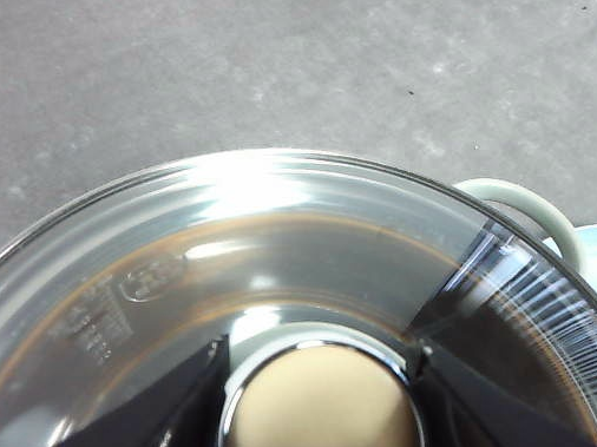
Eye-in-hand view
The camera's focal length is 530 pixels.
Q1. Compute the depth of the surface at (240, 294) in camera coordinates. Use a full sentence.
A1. The z-distance from the camera to the surface at (240, 294) is 190 mm.

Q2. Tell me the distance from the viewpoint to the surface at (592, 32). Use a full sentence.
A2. Judging by eye, the surface at (592, 32) is 500 mm from the camera.

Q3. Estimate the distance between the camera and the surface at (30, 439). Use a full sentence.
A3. The picture puts the surface at (30, 439) at a depth of 170 mm.

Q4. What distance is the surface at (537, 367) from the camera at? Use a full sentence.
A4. The z-distance from the camera to the surface at (537, 367) is 180 mm.

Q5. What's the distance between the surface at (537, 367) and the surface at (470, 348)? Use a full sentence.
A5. The real-world distance between the surface at (537, 367) and the surface at (470, 348) is approximately 23 mm.

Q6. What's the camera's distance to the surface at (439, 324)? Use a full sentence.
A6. The distance from the camera to the surface at (439, 324) is 188 mm.

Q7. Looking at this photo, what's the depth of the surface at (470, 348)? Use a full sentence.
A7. Relative to the camera, the surface at (470, 348) sits at a depth of 186 mm.

